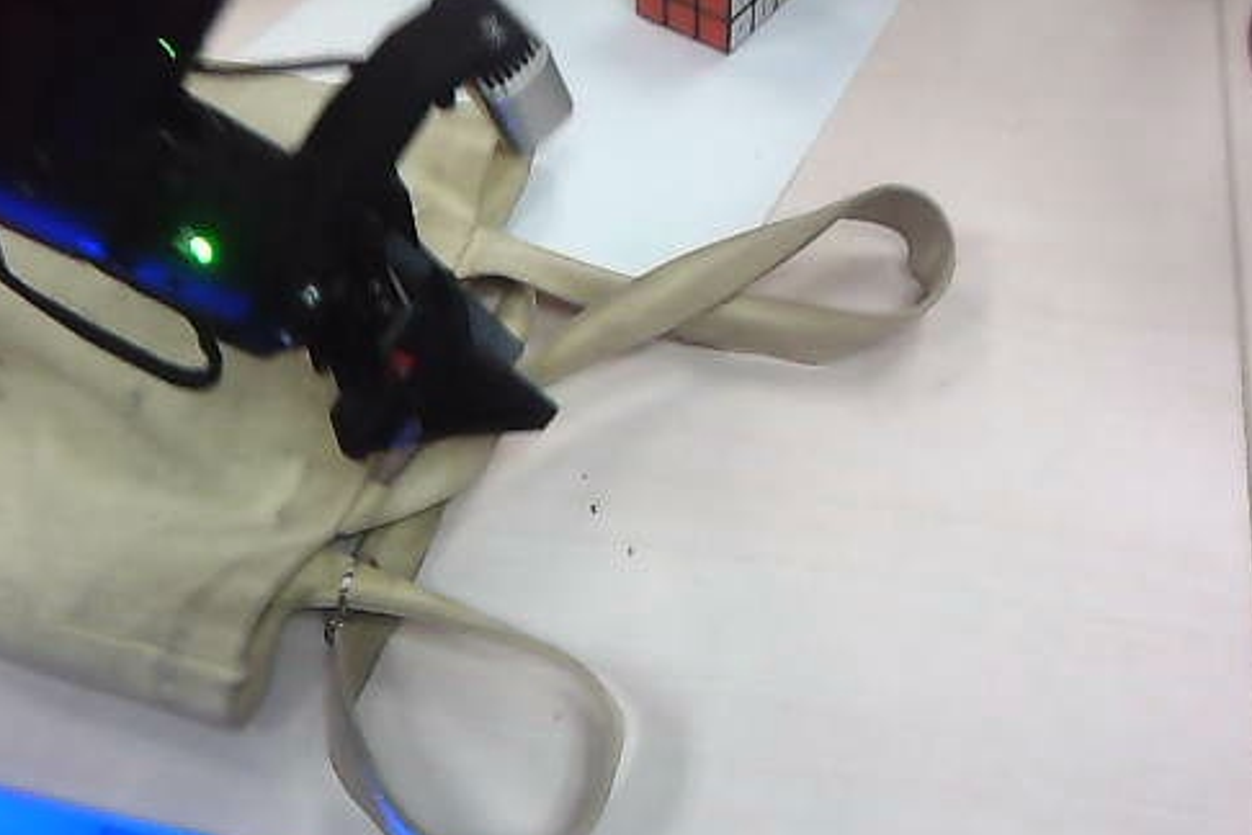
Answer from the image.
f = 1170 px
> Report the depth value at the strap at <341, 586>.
429 mm
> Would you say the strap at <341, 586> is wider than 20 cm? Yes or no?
no
